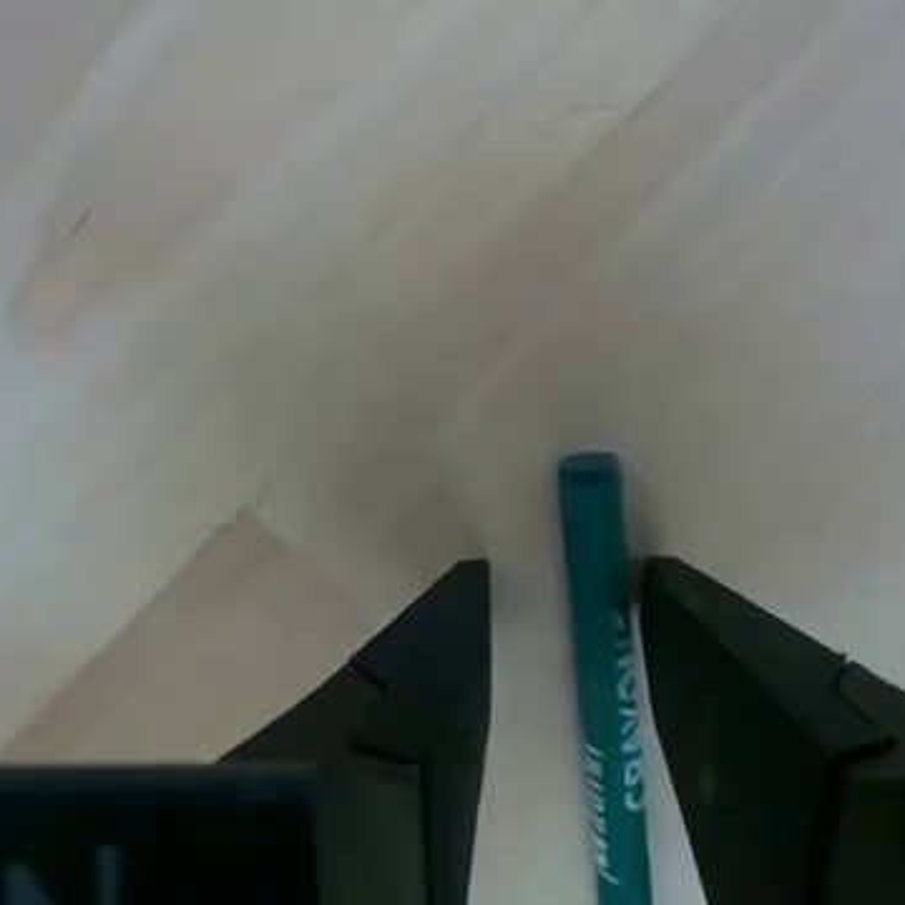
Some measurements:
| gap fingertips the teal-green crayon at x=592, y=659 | 0.008 meters. |
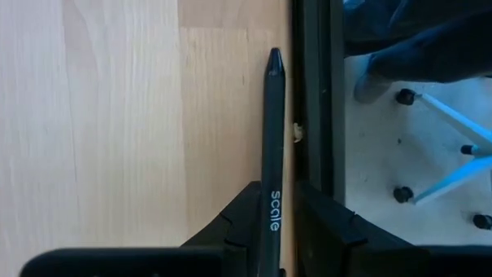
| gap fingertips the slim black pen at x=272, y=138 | 0.025 meters. |
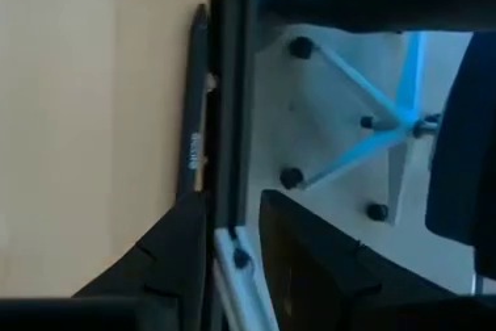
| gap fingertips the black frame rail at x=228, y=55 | 0.128 meters. |
